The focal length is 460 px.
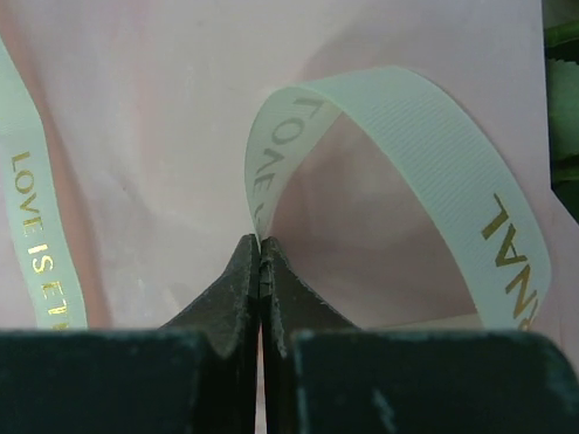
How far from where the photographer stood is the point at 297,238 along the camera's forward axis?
5.83 inches

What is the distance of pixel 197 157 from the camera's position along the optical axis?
0.158m

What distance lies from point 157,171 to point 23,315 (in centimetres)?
10.4

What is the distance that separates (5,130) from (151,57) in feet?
0.252

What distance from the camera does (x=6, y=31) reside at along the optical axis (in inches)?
6.70

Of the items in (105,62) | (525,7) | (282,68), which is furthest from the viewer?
(105,62)

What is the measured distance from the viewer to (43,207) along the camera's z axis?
18.3 centimetres

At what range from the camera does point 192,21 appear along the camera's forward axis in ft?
0.477

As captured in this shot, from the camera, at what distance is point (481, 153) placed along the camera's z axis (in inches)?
4.41

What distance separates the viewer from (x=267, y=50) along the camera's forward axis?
5.51 inches

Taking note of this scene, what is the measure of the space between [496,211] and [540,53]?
0.121ft

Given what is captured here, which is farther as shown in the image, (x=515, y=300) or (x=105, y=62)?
(x=105, y=62)

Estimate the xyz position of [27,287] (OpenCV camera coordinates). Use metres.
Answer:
(-0.117, 0.031, 0.200)

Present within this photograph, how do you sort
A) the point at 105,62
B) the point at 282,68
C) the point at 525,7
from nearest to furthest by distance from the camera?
the point at 525,7 < the point at 282,68 < the point at 105,62

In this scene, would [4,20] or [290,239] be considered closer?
[290,239]

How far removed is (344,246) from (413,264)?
21 millimetres

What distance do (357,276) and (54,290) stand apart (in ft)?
0.422

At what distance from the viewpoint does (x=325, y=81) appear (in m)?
0.113

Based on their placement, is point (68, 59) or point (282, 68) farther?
point (68, 59)

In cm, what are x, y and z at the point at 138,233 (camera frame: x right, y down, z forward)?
(-6.0, 0.6, 17.9)

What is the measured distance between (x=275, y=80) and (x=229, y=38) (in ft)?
0.068

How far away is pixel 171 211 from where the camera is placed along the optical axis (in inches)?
6.67

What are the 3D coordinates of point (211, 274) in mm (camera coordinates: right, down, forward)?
(-29, 21, 170)
